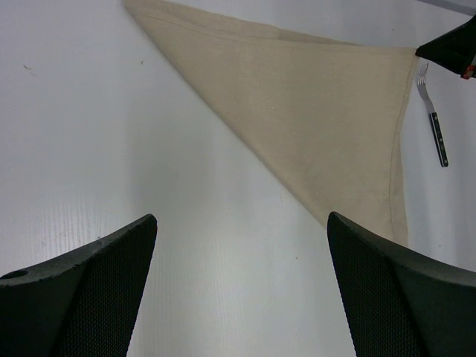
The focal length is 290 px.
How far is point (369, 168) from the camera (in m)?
0.524
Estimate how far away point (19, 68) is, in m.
0.335
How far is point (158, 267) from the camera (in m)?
0.374
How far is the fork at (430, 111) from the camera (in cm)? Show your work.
Physical span ~ 20.9 cm
Edges: (421, 67), (441, 165)
Span in pixels = sqrt((441 - 421)**2 + (165 - 67)**2) = 100 px
Depth = focal length * physical span / span in pixels = 290 * 20.9 / 100 = 60.6 cm
